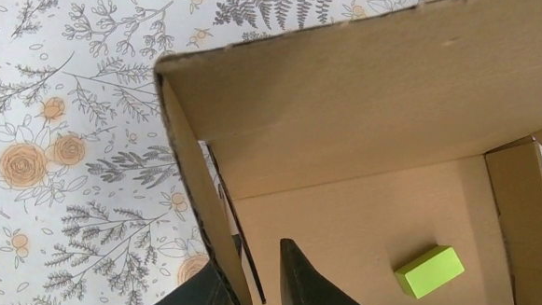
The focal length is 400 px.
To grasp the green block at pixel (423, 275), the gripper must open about 3 centimeters.
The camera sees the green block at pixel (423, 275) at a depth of 35 centimeters.
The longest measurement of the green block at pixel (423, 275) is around 5 centimeters.
